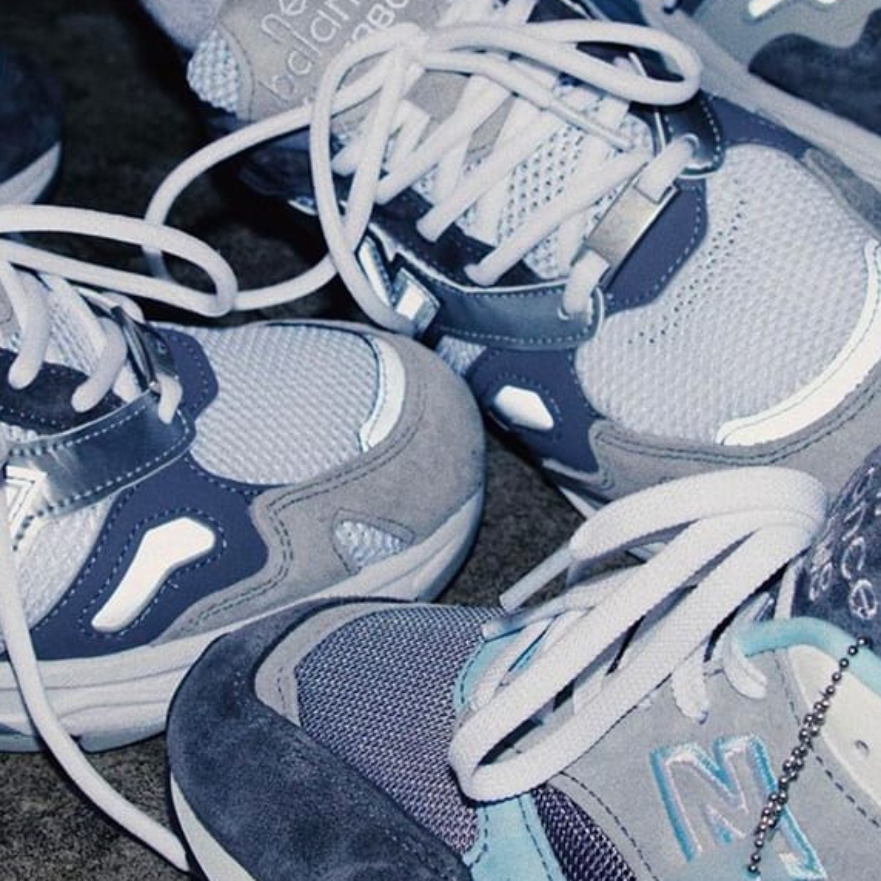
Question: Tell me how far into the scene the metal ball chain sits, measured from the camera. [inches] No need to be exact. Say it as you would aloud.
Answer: Twenty-four inches

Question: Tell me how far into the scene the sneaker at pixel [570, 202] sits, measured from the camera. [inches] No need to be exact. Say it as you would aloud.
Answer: Twenty-nine inches

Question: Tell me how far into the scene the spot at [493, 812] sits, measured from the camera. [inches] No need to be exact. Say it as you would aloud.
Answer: Twenty-five inches

